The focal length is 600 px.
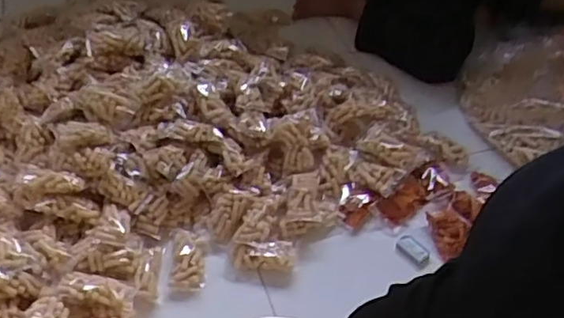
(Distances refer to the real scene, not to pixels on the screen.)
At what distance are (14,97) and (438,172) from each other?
80.2cm

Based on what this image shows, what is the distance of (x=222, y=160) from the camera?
41.65 inches

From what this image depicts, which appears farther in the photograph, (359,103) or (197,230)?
(359,103)

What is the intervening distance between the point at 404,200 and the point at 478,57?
425mm

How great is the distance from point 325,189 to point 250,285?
245 millimetres

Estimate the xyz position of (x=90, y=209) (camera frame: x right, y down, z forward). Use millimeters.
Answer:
(-310, 81, 961)

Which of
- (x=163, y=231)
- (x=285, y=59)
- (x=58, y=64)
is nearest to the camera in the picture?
(x=163, y=231)

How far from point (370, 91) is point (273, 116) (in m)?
0.26

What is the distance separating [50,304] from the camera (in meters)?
0.83

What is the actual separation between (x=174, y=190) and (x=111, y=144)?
136mm

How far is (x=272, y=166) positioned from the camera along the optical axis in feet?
3.73

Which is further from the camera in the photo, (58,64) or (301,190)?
(58,64)

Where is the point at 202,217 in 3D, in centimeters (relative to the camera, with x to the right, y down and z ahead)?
(-13.5, 10.0, 101.4)

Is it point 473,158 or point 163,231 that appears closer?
point 163,231

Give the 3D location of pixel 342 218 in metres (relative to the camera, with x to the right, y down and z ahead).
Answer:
(0.105, 0.103, 1.032)

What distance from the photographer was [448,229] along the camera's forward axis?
1.02 meters

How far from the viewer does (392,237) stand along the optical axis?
1028mm

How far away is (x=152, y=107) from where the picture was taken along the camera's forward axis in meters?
1.07

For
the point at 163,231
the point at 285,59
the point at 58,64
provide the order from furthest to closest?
the point at 285,59
the point at 58,64
the point at 163,231

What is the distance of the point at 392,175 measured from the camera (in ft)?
3.52

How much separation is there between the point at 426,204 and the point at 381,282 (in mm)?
174

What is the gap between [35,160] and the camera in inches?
40.66

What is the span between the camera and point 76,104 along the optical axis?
3.450 ft
